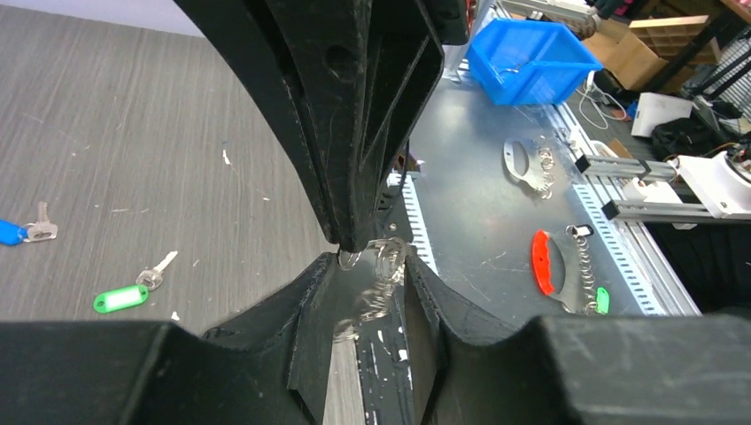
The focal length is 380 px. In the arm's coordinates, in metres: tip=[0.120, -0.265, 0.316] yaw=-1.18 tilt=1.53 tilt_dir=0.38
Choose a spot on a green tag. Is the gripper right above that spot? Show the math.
Green tag: pixel (120, 298)
Where the gripper would land: (298, 409)
Gap right in the image: about -0.196 m
Gap up in the image: about 0.092 m
Image right, in the arm's axes = (cos(yaw), sin(yaw)) = (cos(-1.18), sin(-1.18)) = (0.381, -0.925)
Image up, in the arm's axes = (-sin(yaw), cos(yaw)) = (0.925, 0.381)
Move = gap right * image right + gap up * image up = -0.196 * (0.381, -0.925) + 0.092 * (0.925, 0.381) = (0.010, 0.216) m
New position = tip + move = (0.120, -0.265) + (0.010, 0.216) = (0.130, -0.049) m
Distance to move = sqrt(0.010^2 + 0.216^2) = 0.216 m
Lined up (within 0.02 m)? 0.216 >= 0.02, so no
